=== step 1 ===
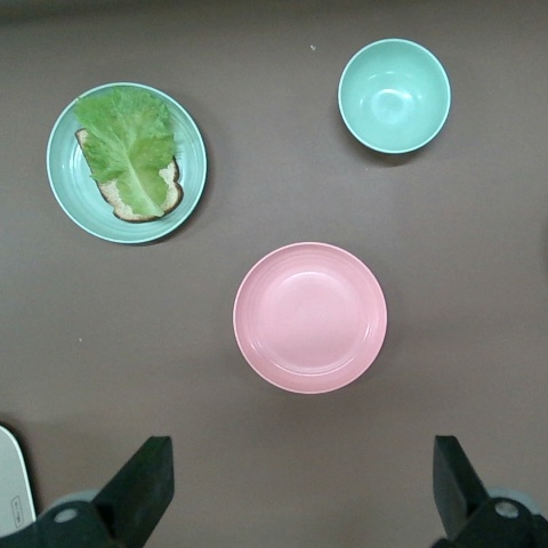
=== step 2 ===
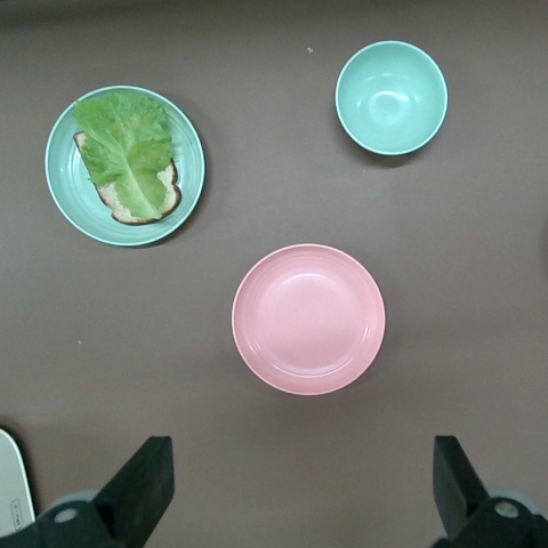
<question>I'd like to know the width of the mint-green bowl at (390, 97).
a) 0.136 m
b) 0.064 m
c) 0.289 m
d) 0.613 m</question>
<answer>a</answer>
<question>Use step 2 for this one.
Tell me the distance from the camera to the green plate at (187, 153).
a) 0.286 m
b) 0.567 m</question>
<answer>b</answer>
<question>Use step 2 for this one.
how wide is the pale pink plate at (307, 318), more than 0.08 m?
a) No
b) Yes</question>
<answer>b</answer>
